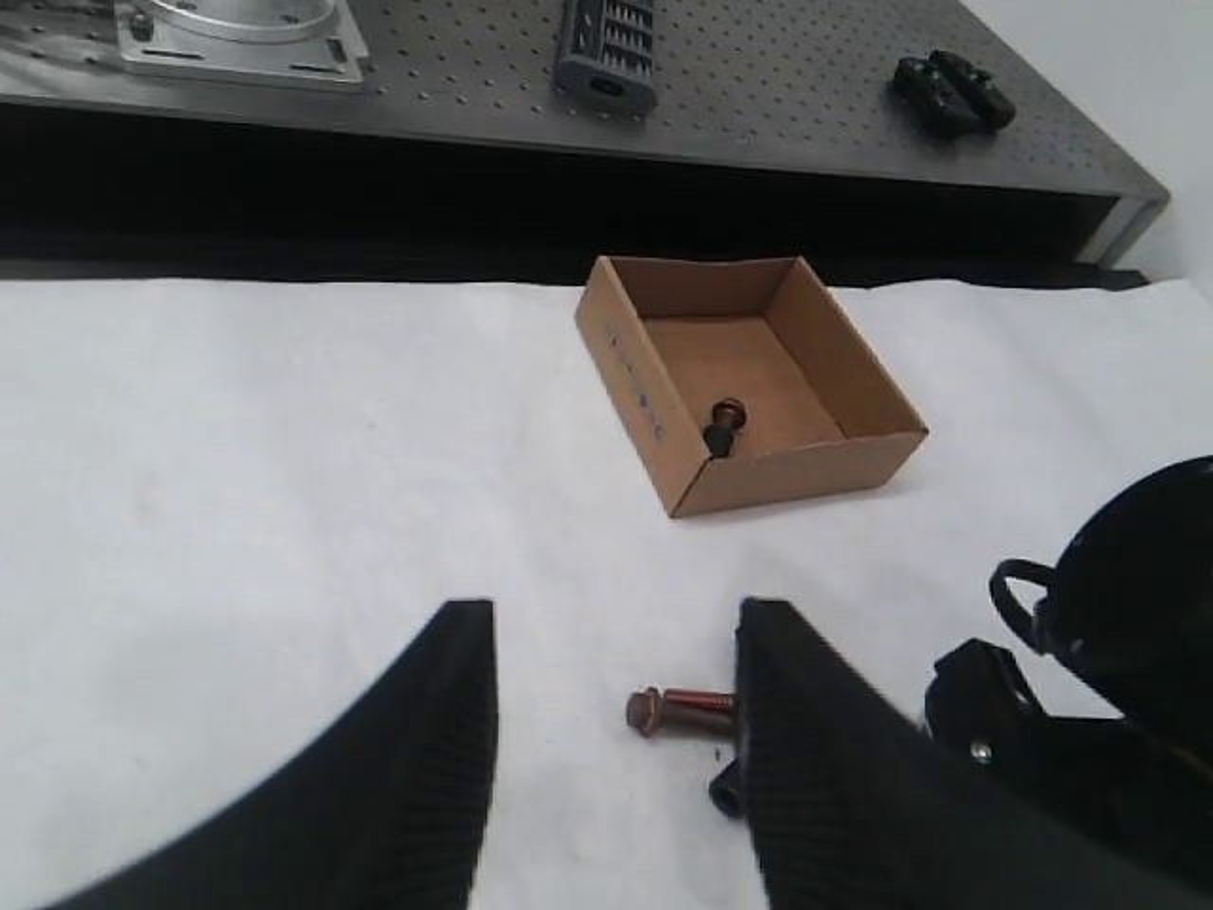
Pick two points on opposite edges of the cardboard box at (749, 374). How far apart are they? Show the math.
True span ≈ 15.7 cm
Edges: (695, 262), (809, 497)
Span in pixels = √((809 - 695)² + (497 - 262)²) = 261 px
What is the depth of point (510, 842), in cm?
34.9
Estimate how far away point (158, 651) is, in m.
0.354
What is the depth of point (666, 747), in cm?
39.5
